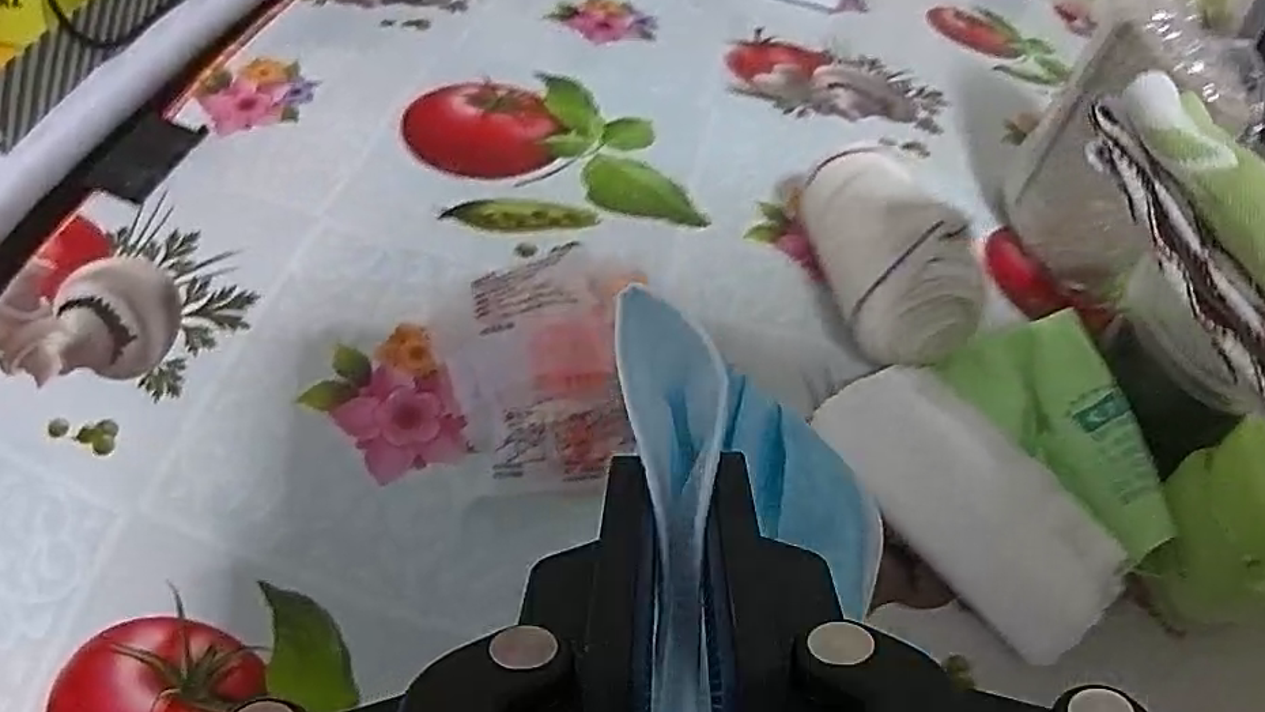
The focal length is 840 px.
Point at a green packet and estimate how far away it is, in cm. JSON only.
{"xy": [1092, 417], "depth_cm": 24.0}
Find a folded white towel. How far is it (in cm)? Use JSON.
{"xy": [970, 512], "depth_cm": 21.7}
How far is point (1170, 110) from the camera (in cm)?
14.4
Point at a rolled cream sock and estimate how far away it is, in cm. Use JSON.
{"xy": [895, 253], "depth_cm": 25.9}
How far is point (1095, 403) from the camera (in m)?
0.243
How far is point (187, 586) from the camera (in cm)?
17.5
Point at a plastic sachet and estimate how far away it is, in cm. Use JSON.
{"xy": [535, 376], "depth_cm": 21.8}
